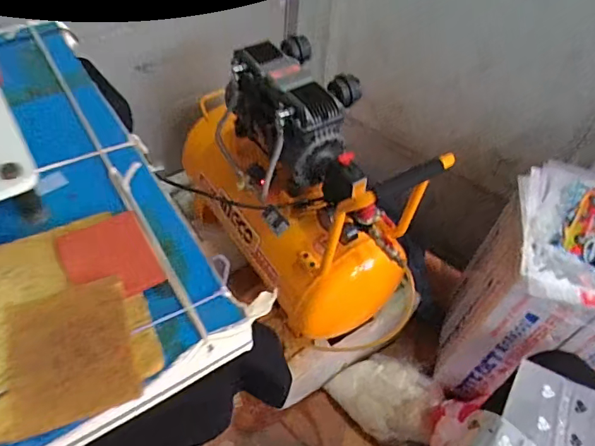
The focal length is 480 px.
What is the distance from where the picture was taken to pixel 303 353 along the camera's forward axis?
4.097 ft

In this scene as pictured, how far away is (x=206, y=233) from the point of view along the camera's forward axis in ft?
4.831

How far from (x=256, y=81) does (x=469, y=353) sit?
33.71 inches

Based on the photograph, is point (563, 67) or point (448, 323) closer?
point (563, 67)

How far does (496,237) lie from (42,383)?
3.512 feet

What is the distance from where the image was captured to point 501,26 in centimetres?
111.8

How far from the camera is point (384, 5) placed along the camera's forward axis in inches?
50.21

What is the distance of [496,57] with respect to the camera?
1.162 meters

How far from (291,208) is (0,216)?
26.08 inches

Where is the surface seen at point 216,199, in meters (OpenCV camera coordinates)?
(-0.213, -0.062, 1.257)

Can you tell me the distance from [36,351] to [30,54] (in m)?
0.486

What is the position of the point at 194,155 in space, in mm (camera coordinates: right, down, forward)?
(-288, -191, 1344)

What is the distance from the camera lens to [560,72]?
1.050 m

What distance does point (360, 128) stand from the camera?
1579 millimetres

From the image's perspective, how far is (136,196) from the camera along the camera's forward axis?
0.531 meters

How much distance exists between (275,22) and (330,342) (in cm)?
93.5

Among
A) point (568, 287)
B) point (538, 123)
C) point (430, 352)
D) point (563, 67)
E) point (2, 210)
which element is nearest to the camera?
point (2, 210)

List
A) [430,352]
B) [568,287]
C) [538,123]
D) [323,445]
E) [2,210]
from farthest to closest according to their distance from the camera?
[430,352] → [323,445] → [538,123] → [568,287] → [2,210]

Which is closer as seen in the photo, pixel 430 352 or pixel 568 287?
pixel 568 287

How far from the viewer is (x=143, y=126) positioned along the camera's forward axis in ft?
4.350

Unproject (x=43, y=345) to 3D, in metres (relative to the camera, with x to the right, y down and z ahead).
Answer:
(-0.210, 0.102, 0.396)

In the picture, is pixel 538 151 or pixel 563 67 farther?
pixel 538 151

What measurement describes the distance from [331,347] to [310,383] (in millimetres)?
127
